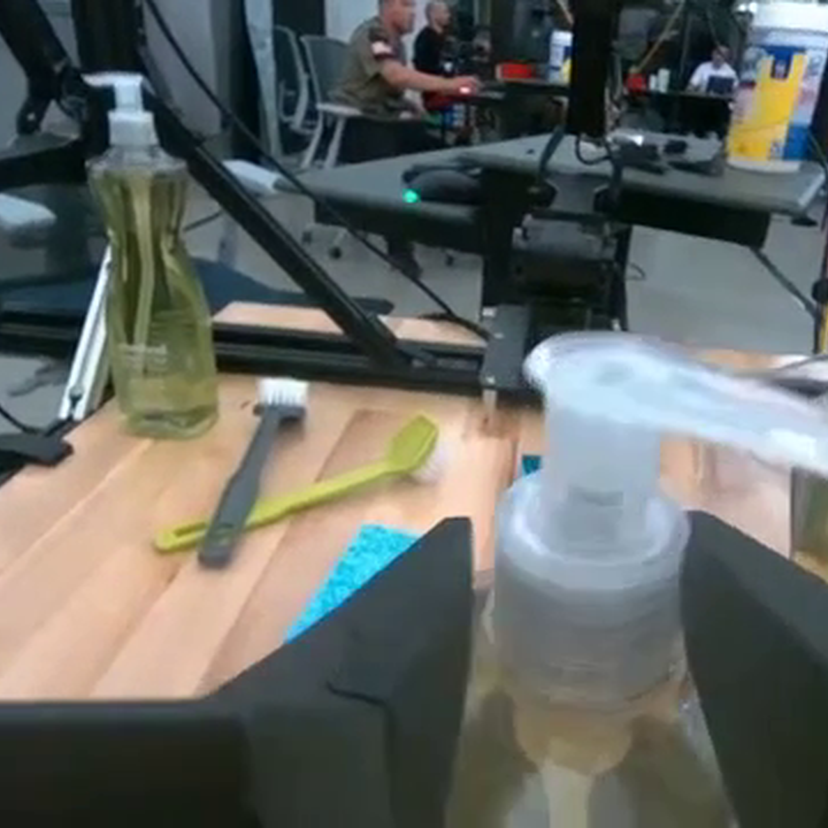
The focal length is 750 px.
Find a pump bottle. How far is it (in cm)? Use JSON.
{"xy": [157, 318], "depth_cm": 52.7}
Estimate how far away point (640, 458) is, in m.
0.10
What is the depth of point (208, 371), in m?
0.57
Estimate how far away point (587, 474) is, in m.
0.10
